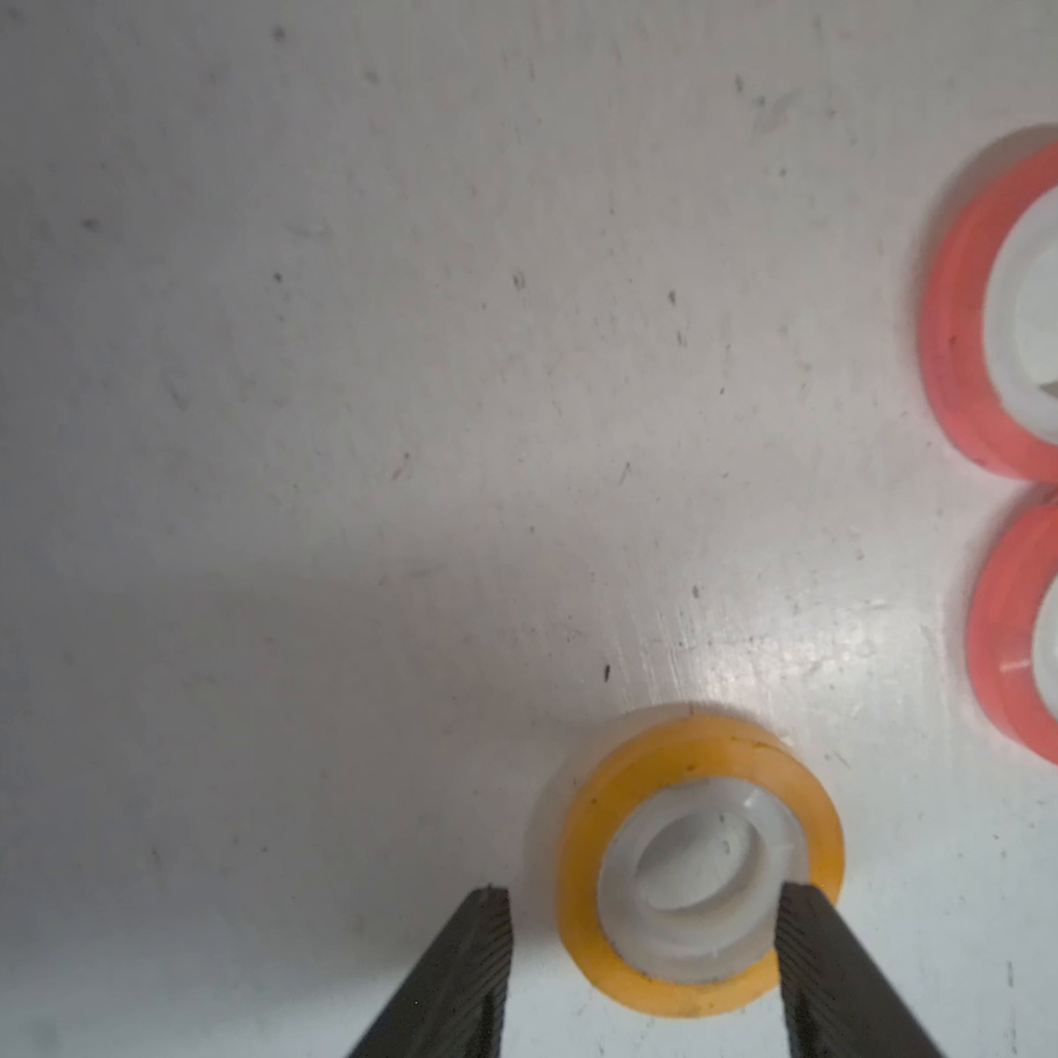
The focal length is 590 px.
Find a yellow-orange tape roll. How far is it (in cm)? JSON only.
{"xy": [703, 762], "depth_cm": 10.5}
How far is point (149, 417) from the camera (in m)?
0.089
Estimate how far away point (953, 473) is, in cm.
11.0
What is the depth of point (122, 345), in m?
0.087
